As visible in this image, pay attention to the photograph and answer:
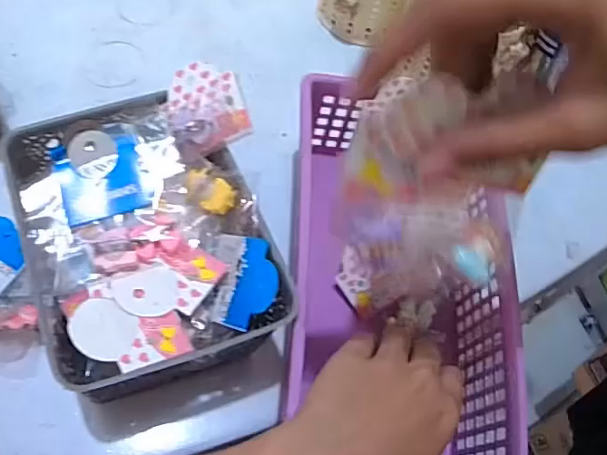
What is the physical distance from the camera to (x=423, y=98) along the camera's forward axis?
0.550ft

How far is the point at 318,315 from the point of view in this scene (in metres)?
0.329

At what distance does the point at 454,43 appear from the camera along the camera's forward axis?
0.537 feet

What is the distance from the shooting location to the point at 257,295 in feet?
0.810

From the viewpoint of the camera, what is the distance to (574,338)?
1532 mm

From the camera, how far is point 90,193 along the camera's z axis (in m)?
0.253

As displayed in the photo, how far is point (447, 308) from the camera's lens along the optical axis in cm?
33.4

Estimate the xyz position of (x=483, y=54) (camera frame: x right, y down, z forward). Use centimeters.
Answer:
(5.9, -5.2, 16.6)

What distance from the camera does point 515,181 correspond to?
0.195 meters

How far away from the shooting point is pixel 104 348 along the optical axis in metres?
0.219

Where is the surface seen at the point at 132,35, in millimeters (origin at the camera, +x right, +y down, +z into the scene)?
(-132, -150, 404)
